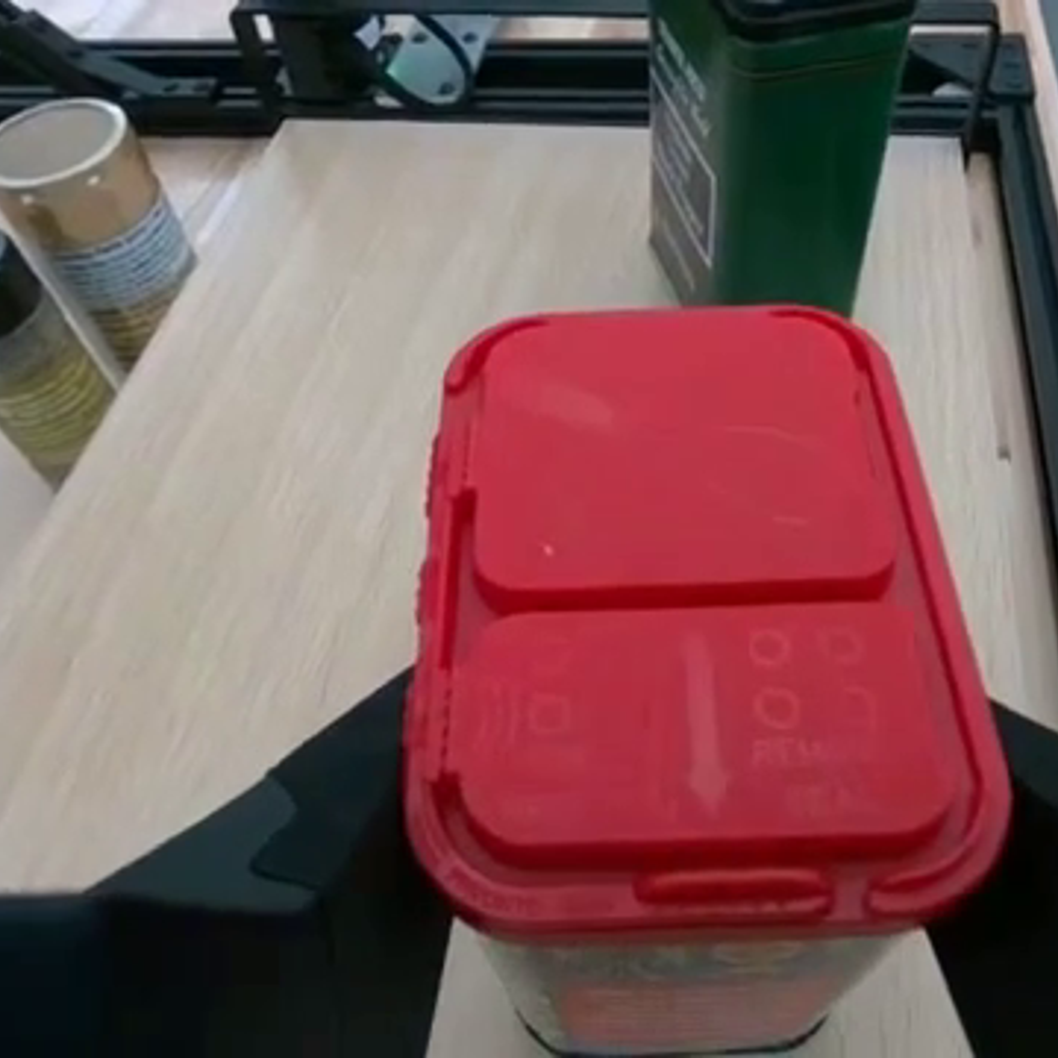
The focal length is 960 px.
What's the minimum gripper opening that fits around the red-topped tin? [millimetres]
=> ~46mm.
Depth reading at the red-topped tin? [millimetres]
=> ~73mm.
